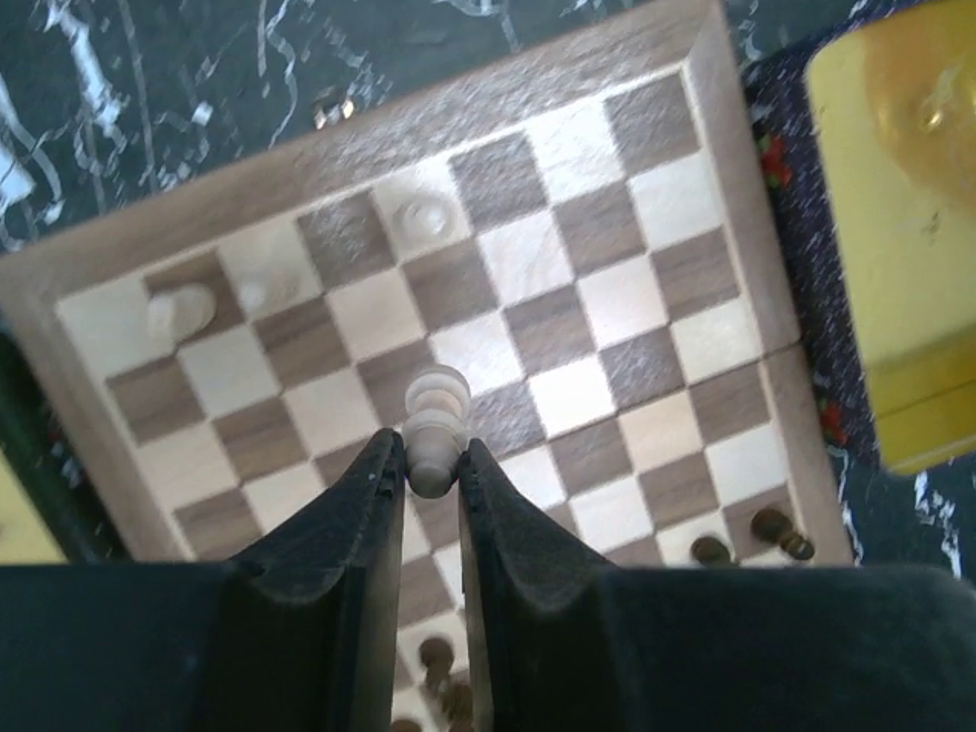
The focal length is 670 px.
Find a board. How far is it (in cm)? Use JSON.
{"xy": [594, 295], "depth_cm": 25.9}
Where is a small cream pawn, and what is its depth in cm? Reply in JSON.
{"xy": [178, 309], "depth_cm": 23.8}
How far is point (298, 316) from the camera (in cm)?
25.3
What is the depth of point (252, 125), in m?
0.259
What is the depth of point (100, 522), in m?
0.263
